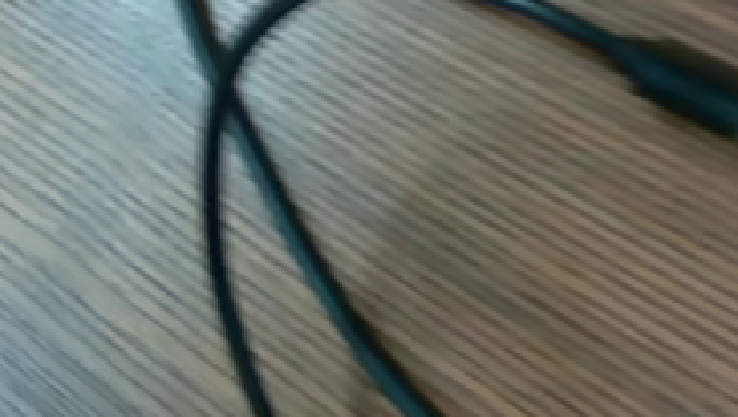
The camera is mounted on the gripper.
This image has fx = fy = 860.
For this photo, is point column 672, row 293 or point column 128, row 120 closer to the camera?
Point column 672, row 293

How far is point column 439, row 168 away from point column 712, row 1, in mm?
51 mm

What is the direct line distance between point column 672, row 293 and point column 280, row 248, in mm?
66 mm

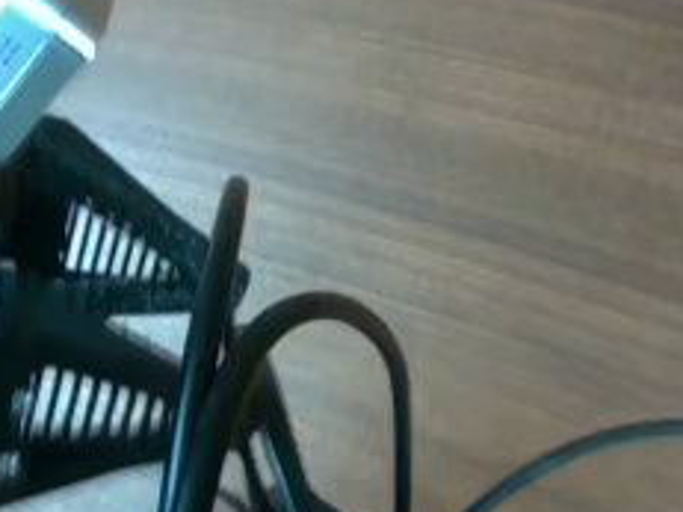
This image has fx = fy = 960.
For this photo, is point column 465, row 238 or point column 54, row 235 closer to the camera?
Point column 54, row 235

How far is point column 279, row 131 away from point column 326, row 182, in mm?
41 mm

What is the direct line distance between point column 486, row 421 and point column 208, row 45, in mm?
262 mm

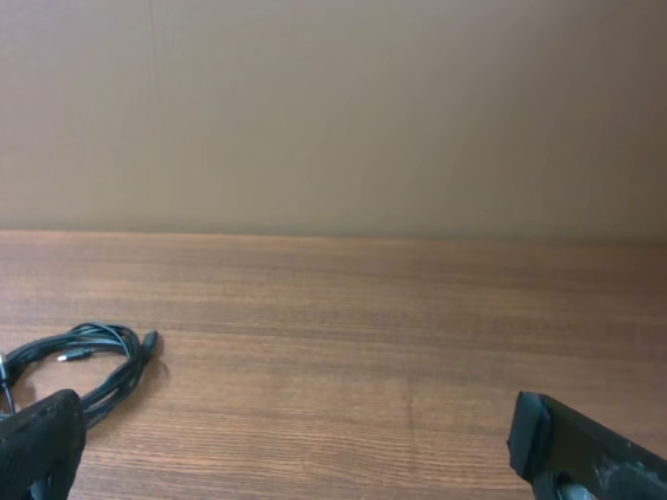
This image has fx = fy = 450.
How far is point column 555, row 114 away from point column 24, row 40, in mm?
676 mm

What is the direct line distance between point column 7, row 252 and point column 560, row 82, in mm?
744 mm

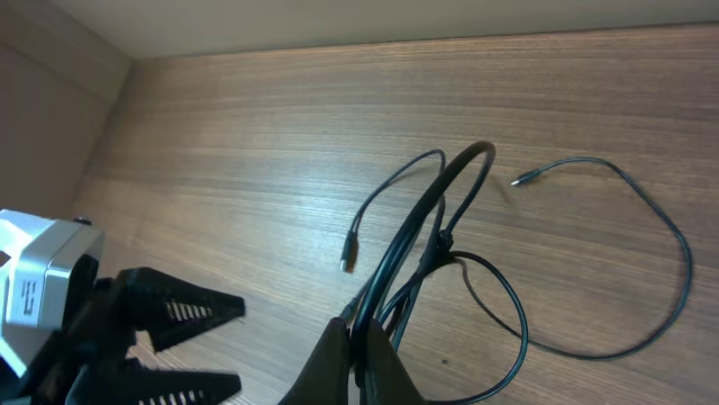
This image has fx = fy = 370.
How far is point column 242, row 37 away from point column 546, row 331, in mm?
618 mm

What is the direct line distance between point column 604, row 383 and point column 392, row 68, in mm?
420 mm

